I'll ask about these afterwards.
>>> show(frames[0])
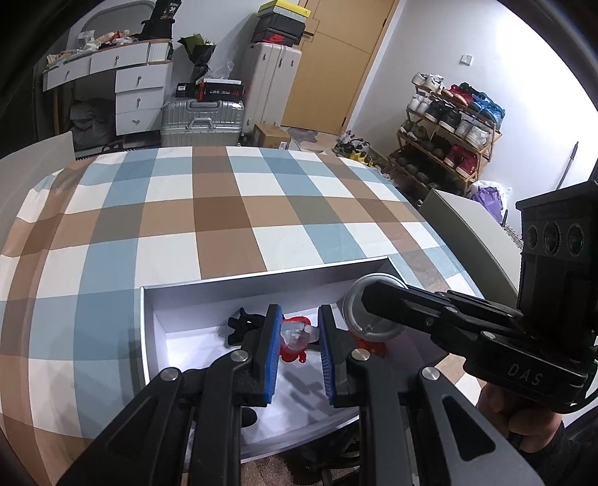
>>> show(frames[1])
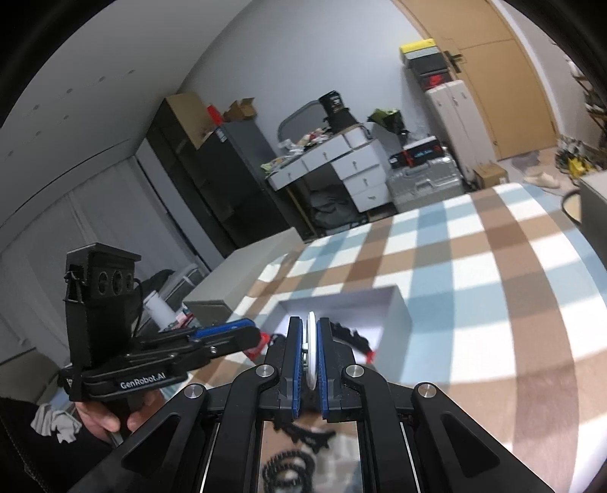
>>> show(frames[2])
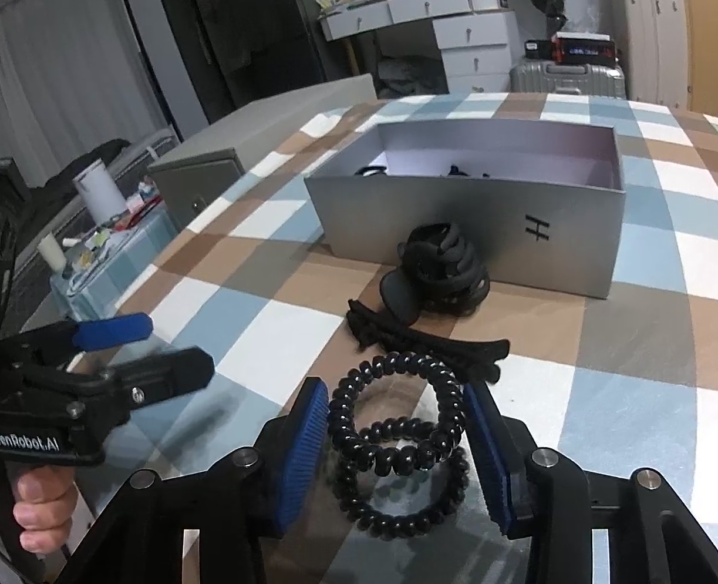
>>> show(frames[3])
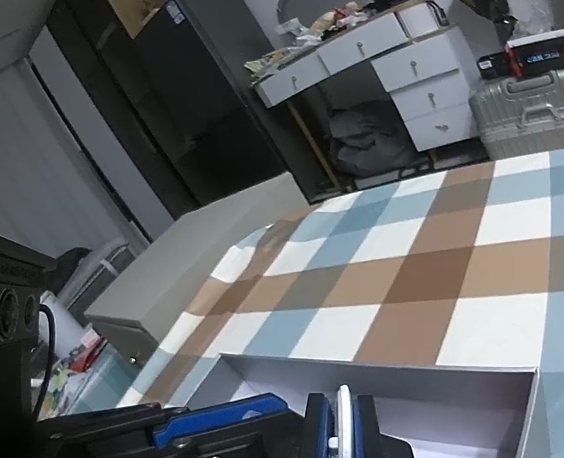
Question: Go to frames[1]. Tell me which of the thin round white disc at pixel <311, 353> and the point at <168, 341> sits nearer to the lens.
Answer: The thin round white disc at pixel <311, 353>, it seems.

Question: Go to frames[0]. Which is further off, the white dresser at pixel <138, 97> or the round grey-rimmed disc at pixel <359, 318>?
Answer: The white dresser is farther.

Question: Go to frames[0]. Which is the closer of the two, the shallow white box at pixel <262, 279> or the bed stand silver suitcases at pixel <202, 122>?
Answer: The shallow white box is nearer.

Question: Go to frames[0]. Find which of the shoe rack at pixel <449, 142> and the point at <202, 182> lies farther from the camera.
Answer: The shoe rack at pixel <449, 142>.

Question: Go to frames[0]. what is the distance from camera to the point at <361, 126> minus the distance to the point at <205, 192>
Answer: The point at <361, 126> sits 178.8 cm further back.

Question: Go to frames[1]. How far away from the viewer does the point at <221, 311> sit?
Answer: 61.1 cm or so.

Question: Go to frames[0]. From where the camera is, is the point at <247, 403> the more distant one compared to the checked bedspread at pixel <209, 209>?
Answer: nope

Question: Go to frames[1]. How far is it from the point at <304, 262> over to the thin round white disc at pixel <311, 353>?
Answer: About 50.5 cm apart.

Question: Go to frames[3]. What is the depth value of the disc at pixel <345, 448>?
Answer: Its depth is about 9.1 cm.

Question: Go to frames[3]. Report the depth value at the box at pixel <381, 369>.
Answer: Roughly 14.6 cm.

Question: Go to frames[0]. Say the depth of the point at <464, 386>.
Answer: 18.0 cm.

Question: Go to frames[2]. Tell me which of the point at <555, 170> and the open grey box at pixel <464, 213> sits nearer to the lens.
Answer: It looks like the open grey box at pixel <464, 213> is nearer.

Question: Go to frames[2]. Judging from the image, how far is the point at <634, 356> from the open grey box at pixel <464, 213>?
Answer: Looks like 11.1 cm.

